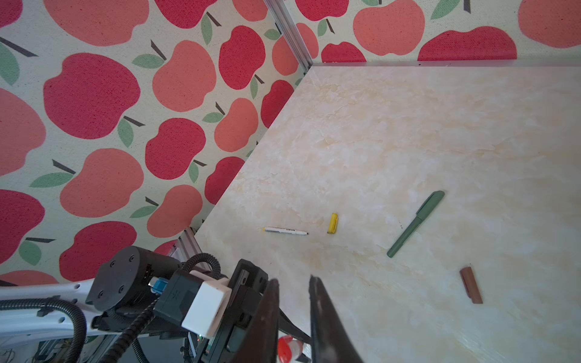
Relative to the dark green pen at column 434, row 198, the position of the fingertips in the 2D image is lower.
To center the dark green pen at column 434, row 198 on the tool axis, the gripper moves 24.5 cm right and 10.3 cm down.
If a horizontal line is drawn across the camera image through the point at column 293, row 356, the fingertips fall above it.
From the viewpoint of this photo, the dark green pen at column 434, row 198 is 35.2 cm away.
